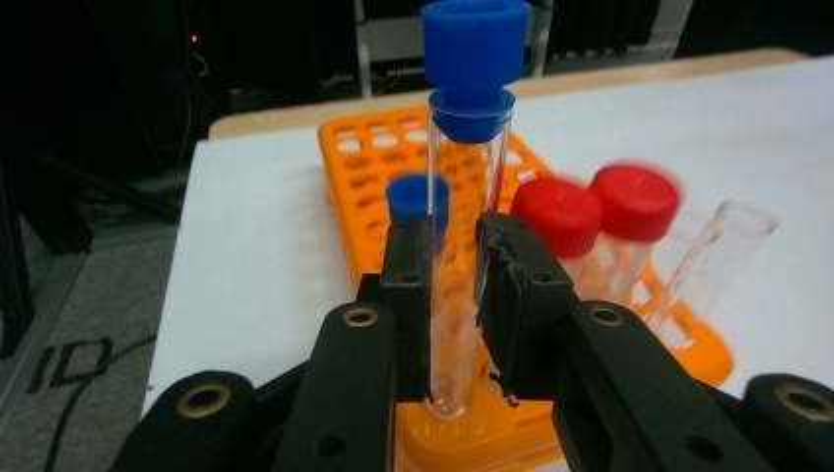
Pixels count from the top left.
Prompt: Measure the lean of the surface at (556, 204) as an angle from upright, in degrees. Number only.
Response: 86

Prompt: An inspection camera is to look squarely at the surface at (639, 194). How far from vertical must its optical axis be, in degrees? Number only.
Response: 7

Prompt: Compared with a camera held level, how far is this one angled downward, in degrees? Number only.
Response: 40

